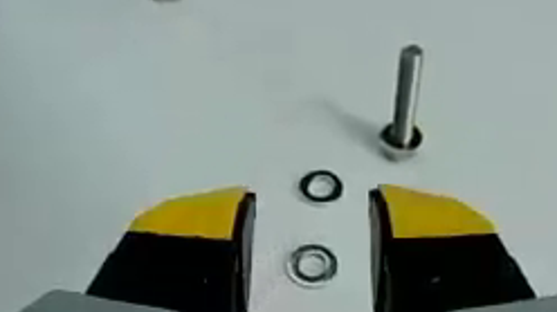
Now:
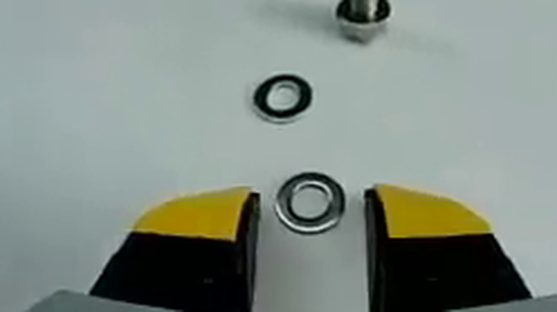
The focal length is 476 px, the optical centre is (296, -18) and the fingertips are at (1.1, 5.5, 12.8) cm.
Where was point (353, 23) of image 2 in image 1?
[390, 146]
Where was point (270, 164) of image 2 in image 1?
[299, 237]
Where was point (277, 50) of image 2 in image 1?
[325, 146]
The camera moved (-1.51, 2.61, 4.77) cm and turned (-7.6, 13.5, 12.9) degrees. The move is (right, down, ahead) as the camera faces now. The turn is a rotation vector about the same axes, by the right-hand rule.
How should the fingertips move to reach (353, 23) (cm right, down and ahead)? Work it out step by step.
Same point in image 1: (390, 146)
Lens distortion: too large to triangulate
Estimated depth: about 17.1 cm
Right of the camera = (x - centre x) * depth / focal length = (353 - 296) * 17.1 / 476 = 2.0 cm
Down from the camera = (y - centre y) * depth / focal length = (23 - (-18)) * 17.1 / 476 = 1.5 cm
Offset = (right, down, depth) - fingertips = (2.0, 1.5, 17.1) - (1.1, 5.5, 12.8) = (0.9, -4.0, 4.3) cm
Between the fingers? no
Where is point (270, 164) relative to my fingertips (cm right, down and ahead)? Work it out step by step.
Same point in image 1: (299, 237)
Lens distortion: too large to triangulate
Estimated depth: about 13.8 cm
Right of the camera: about -0.8 cm
Down from the camera: about 5.6 cm
Offset = (right, down, depth) - fingertips = (-0.8, 5.6, 13.8) - (1.1, 5.5, 12.8) = (-1.9, 0.1, 1.0) cm
Between the fingers? maybe
